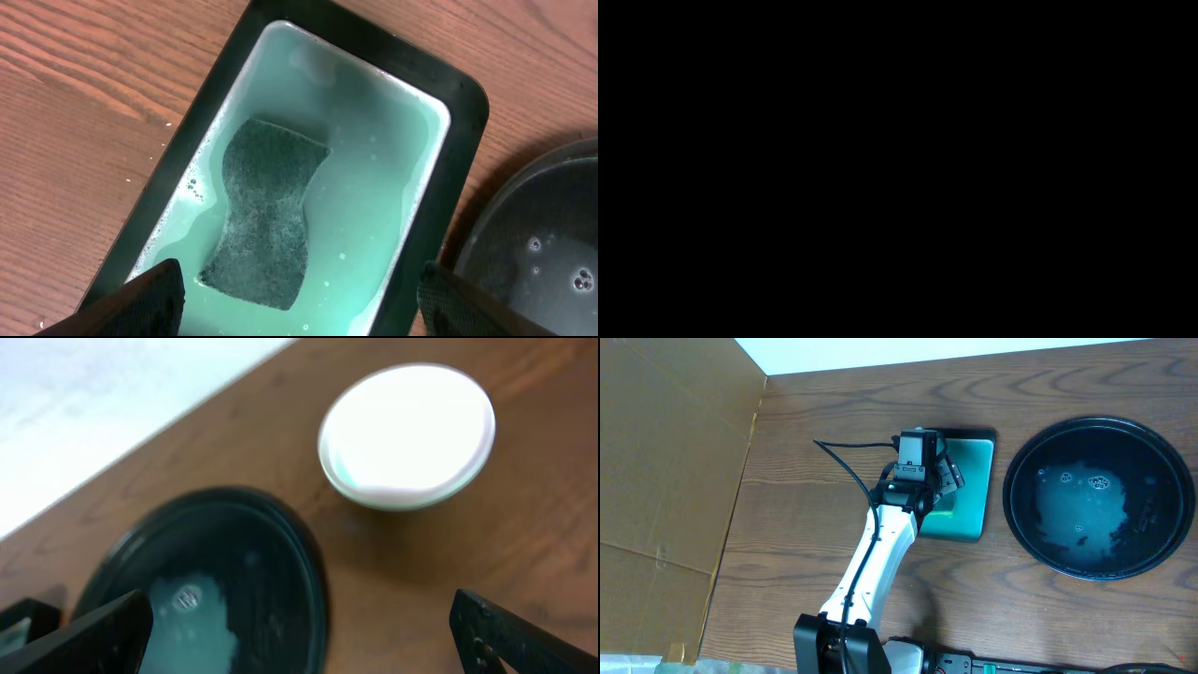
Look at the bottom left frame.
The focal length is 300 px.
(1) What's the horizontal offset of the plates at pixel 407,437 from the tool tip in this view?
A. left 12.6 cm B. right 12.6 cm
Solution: B.
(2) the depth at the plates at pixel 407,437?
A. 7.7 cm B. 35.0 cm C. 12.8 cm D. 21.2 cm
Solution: B.
